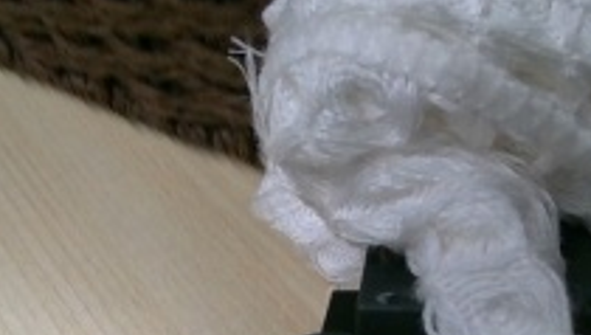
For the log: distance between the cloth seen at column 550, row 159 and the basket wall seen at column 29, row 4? 11.6 cm.
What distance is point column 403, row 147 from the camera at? 8.3 cm.
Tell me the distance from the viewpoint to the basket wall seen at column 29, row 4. 14.5 cm.
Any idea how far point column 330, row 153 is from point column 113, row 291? 7.3 cm.
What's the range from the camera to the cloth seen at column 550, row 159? 8.0 cm.
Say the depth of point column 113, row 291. 13.8 cm.
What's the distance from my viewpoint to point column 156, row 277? 13.9 cm.
